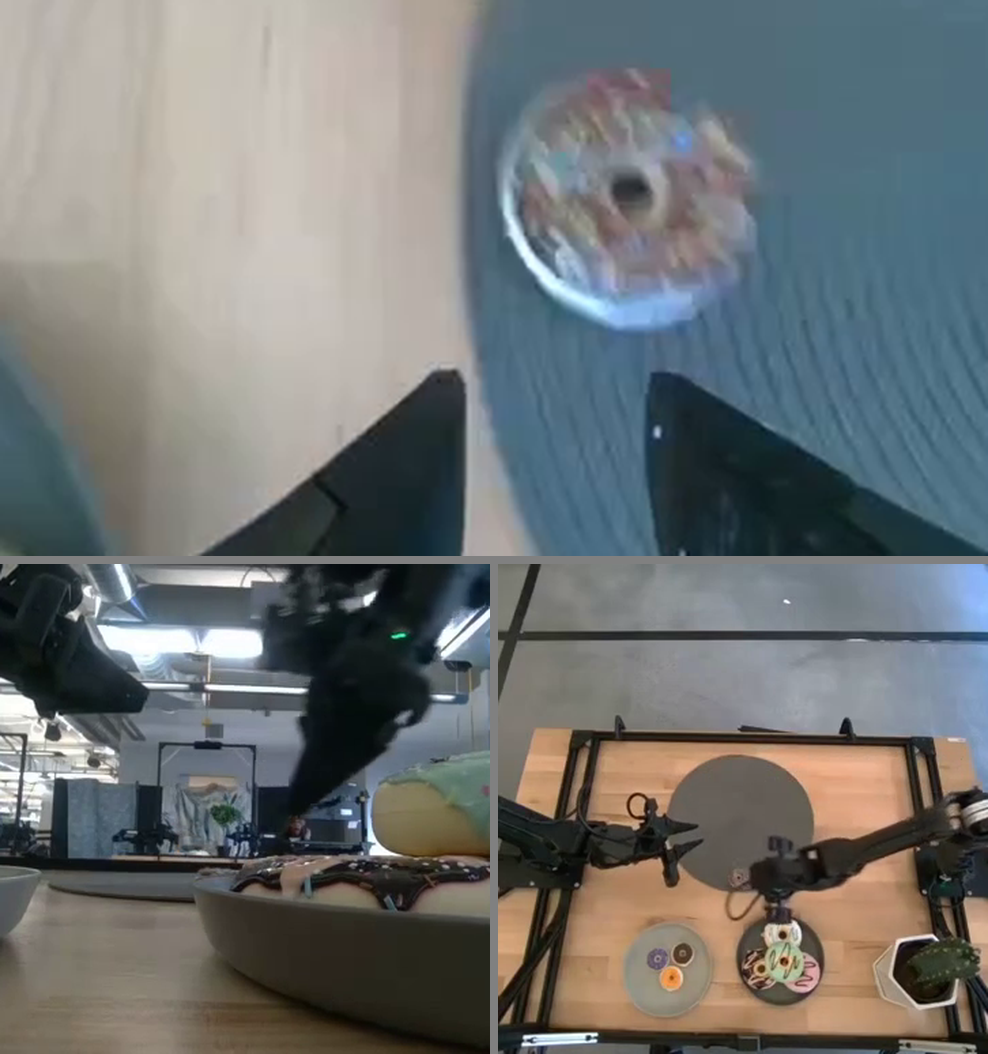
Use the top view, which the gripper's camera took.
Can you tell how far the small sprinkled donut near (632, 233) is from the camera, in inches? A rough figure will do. Close to 7 in.
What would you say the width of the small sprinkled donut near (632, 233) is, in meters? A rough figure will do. Approximately 0.05 m.
